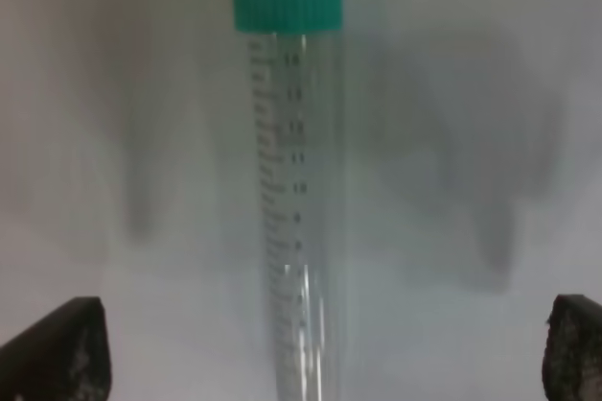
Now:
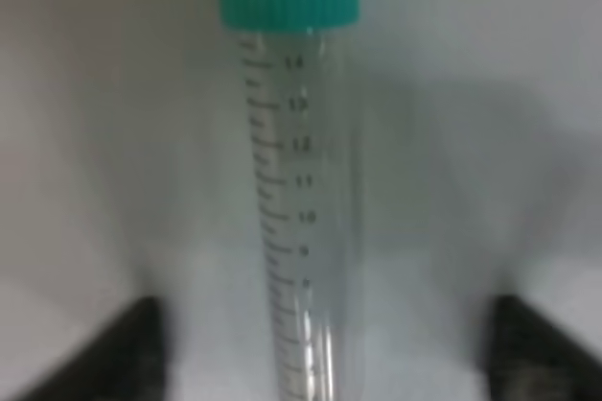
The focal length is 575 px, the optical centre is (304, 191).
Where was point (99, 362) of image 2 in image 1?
on the gripper
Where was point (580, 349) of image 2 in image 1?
on the gripper
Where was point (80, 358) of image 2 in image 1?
on the gripper
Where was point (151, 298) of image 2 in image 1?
on the gripper
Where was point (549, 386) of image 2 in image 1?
on the gripper
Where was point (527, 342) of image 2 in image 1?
on the gripper
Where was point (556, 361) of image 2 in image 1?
on the gripper
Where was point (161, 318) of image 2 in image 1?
on the gripper
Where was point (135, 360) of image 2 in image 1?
on the gripper
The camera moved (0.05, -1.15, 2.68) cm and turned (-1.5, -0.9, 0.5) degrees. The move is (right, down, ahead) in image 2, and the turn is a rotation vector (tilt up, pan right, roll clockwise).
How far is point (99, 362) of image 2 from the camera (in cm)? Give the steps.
Match in image 1: it moves with the camera, so can't triangulate
Estimated depth ≈ 9.0 cm
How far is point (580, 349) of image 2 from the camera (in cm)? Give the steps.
Match in image 1: it moves with the camera, so can't triangulate
Estimated depth ≈ 9.4 cm
